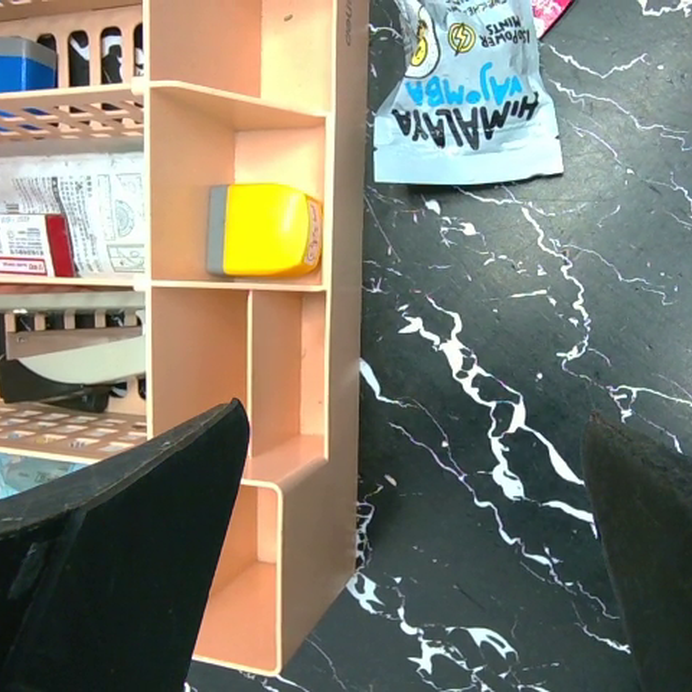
(1) how far is the pale blue packet at pixel (464, 110) in front of gripper along the direction its pointing
In millimetres, please. Answer in a sentence.
Solution: The remaining forward travel before the fingers are even with the pale blue packet at pixel (464, 110) is 174 mm.
(2) How far must the arm move sideways so the gripper is aligned with the pale blue packet at pixel (464, 110), in millimetres? Answer in a sentence.
Solution: Compared with the fingertips, the pale blue packet at pixel (464, 110) sits off to the side by 23 mm to the right.
